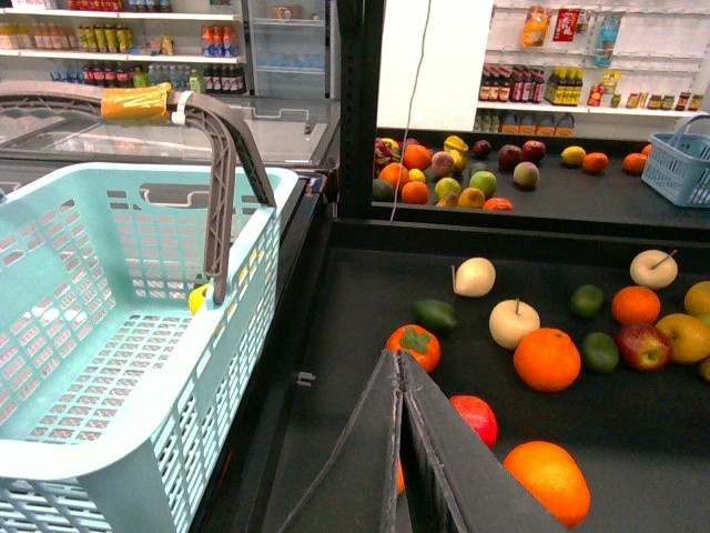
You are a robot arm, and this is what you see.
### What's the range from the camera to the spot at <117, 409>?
43.9 cm

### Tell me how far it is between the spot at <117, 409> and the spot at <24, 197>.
23.1 cm

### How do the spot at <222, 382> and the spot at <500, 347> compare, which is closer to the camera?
the spot at <222, 382>

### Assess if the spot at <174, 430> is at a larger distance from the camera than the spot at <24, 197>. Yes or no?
no

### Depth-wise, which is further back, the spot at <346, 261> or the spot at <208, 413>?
the spot at <346, 261>

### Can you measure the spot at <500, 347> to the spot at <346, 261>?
38.1 cm

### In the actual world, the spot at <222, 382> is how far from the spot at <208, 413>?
3.1 cm

